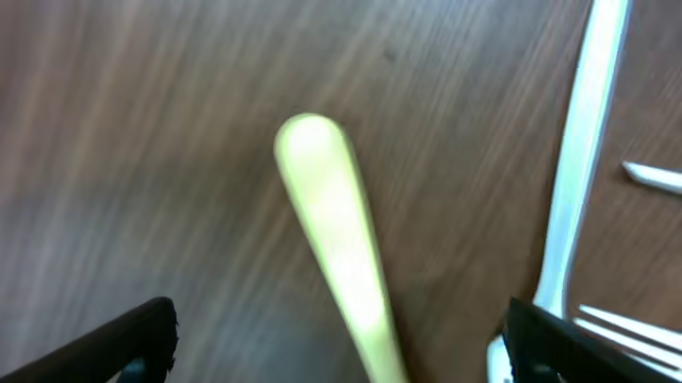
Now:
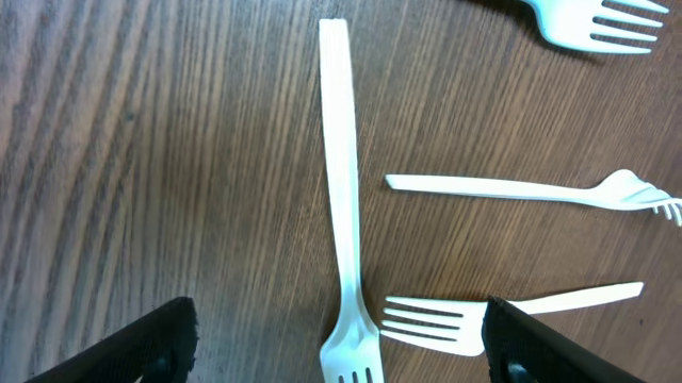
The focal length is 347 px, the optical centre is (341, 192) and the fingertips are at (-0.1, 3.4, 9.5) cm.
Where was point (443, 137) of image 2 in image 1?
out of view
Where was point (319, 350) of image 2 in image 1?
[487, 347]
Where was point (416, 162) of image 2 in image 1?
[666, 153]
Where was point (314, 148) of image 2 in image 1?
[553, 115]
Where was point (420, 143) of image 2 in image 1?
[678, 132]
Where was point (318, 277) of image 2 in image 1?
[513, 257]
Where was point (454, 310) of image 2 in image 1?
[677, 345]
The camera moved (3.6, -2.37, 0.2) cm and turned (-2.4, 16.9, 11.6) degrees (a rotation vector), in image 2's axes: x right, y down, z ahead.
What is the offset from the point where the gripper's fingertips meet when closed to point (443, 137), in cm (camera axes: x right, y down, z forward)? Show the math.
Same point in image 1: out of view, so can't triangulate
Depth ~ 13.9 cm
Right of the camera = (x - centre x) * depth / focal length = (443 - 341) * 13.9 / 347 = 4.1 cm
Down from the camera = (y - centre y) * depth / focal length = (137 - 192) * 13.9 / 347 = -2.2 cm
Offset = (right, down, depth) - fingertips = (4.1, -2.2, 13.9) - (-0.1, 3.4, 9.5) = (4.2, -5.6, 4.4) cm
Between the fingers? no
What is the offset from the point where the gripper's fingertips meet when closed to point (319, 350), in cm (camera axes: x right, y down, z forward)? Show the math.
Same point in image 1: (487, 347)
Lens distortion: small
With the camera's turn undone = (487, 347) rotated by (2.4, -16.9, -11.6) degrees = (400, 299)
Parallax in x = 400 - 319 = 81 px
Pixels from centre = 400 - 341 = 59 px
Depth = (focal length * move right - pixels from centre * move ahead) / parallax = (347 * 3.6 - 59 * 0.2) / 81 = (1249.2 - 11.8) / 81 = 1237.4 / 81 = 15.3 cm
Right of the camera = (x - centre x) * depth / focal length = (319 - 341) * 15.3 / 347 = -1.0 cm
Down from the camera = (y - centre y) * depth / focal length = (350 - 192) * 15.3 / 347 = 7.0 cm
Offset = (right, down, depth) - fingertips = (-1.0, 7.0, 15.3) - (-0.1, 3.4, 9.5) = (-0.9, 3.6, 5.8) cm
Between the fingers? no
